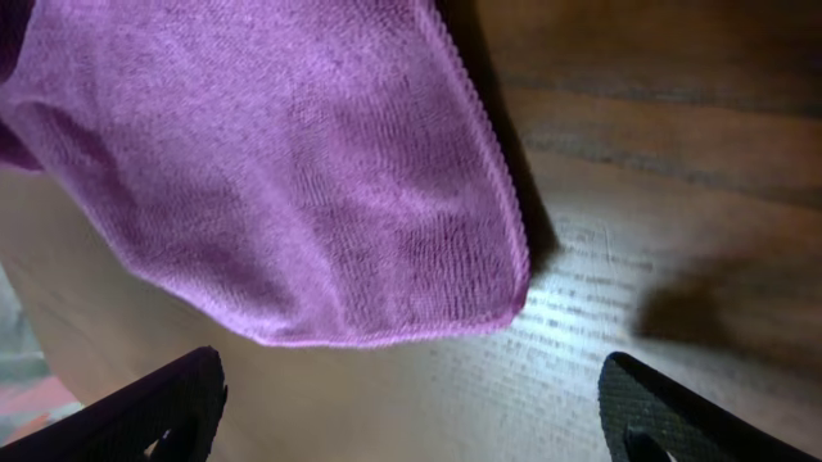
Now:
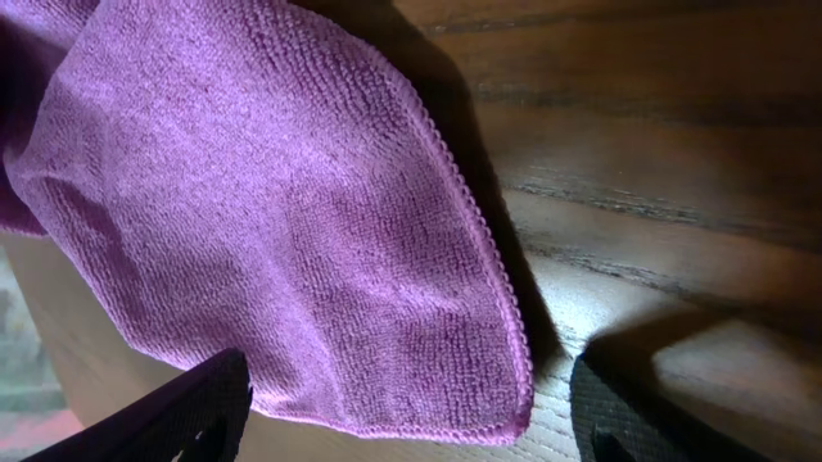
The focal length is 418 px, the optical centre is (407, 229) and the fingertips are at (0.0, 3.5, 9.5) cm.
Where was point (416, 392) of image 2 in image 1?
[417, 293]
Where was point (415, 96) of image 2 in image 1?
out of view
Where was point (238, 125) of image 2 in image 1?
[240, 37]
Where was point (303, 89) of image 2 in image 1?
out of view
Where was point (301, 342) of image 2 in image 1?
[299, 266]
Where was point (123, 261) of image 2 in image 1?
[120, 188]
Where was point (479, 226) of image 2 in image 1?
[481, 120]
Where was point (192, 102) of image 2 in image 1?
[192, 13]
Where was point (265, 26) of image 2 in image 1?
out of view
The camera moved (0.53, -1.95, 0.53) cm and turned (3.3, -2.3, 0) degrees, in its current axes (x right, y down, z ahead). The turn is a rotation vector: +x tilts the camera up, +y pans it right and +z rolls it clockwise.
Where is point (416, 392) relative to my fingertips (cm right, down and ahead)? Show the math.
Same point in image 1: (417, 293)
Lens distortion: small
Without the rotation = (417, 293) rotated by (-3.3, 2.3, 0) degrees = (434, 318)
Shift in y = 318 - 392 = -74 px
Pixels from centre = 318 - 229 = 89 px
Depth = (focal length · move down - pixels from centre · move ahead) / shift = (418 · (-1.95) - 89 · 0.53) / (-74) = (-815.1 - 47.17) / (-74) = -862.27 / (-74) = 11.7 cm
Right of the camera = (x - centre x) · depth / focal length = (416 - 407) · 11.7 / 418 = 0.3 cm
Down from the camera = (y - centre y) · depth / focal length = (392 - 229) · 11.7 / 418 = 4.6 cm
Offset = (right, down, depth) - fingertips = (0.3, 4.6, 11.7) - (0.0, 3.5, 9.5) = (0.3, 1.1, 2.2) cm
Would the fingertips close on that exact spot? no
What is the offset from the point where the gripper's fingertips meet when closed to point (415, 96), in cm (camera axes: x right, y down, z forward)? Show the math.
Same point in image 1: out of view, so can't triangulate
Depth ≈ 9.1 cm
Right of the camera = (x - centre x) · depth / focal length = (415 - 407) · 9.1 / 418 = 0.2 cm
Down from the camera = (y - centre y) · depth / focal length = (96 - 229) · 9.1 / 418 = -2.9 cm
Offset = (right, down, depth) - fingertips = (0.2, -2.9, 9.1) - (0.0, 3.5, 9.5) = (0.2, -6.4, -0.4) cm
Would the fingertips close on that exact spot? no
